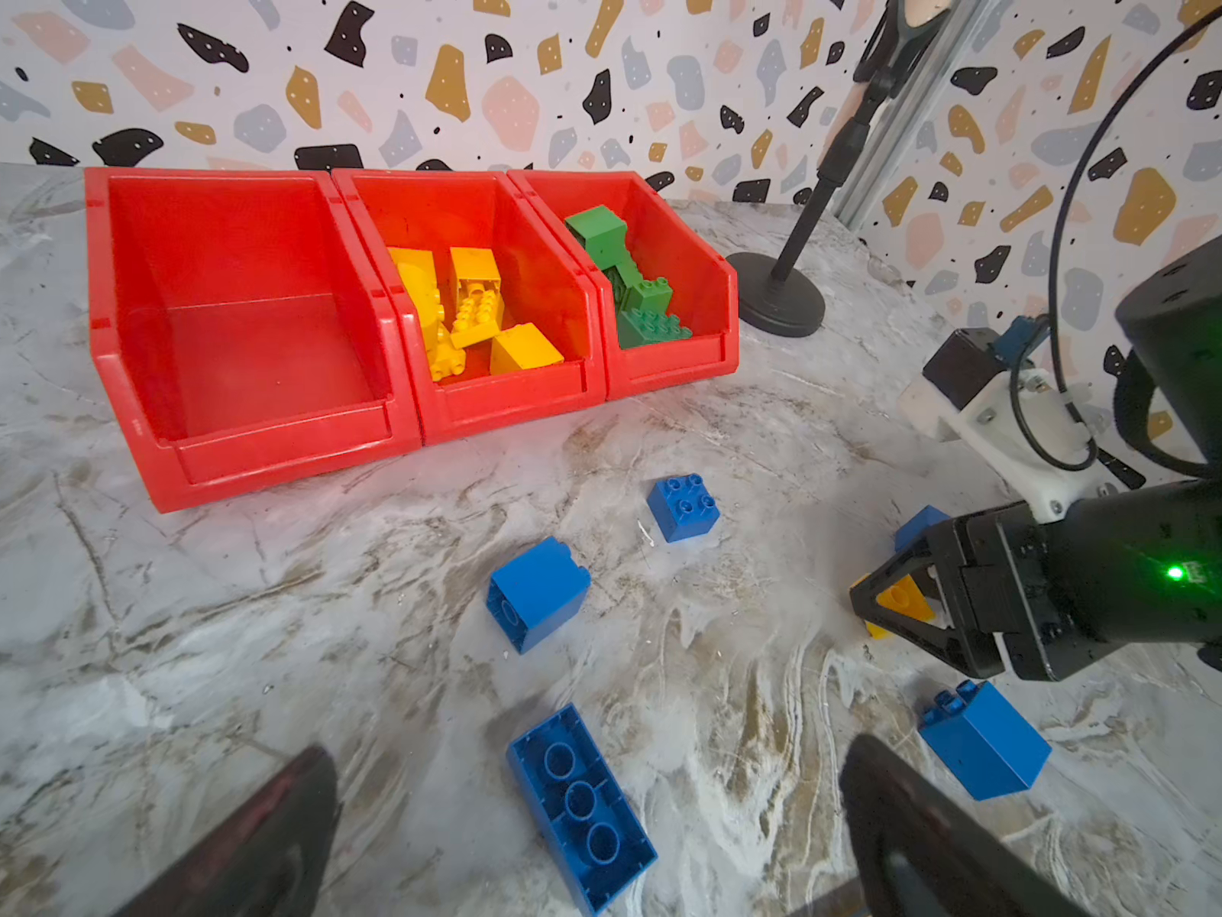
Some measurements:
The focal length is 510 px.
Query: If the square blue lego @ <975, 730> and the yellow brick @ <522, 348> swapped places, which one would move rightward in the picture, the square blue lego @ <975, 730> or the yellow brick @ <522, 348>?
Result: the yellow brick
Query: If a robot asked for the leftmost of the square blue lego @ <975, 730> and the square blue brick @ <538, 587> picked the square blue lego @ <975, 730>, did it make a mistake?
Result: yes
Query: When a scanner sweeps this picture from top to bottom, does it reach the square blue lego @ <975, 730> earlier than the yellow brick @ <522, 348>?
Result: no
